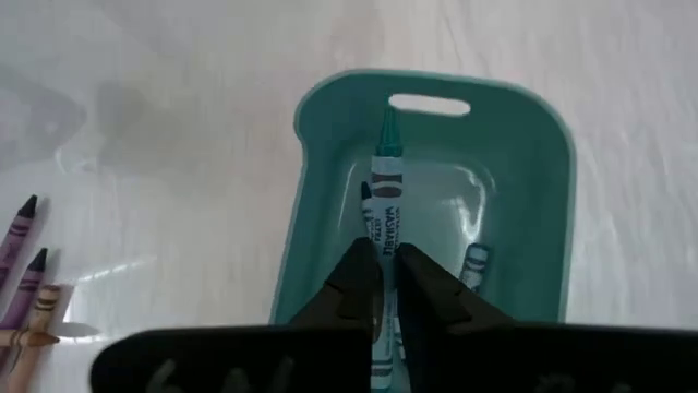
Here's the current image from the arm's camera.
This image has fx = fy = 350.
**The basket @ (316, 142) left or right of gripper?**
left

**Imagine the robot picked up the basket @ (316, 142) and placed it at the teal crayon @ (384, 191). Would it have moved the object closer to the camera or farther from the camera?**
closer

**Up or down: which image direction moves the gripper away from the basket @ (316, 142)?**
down

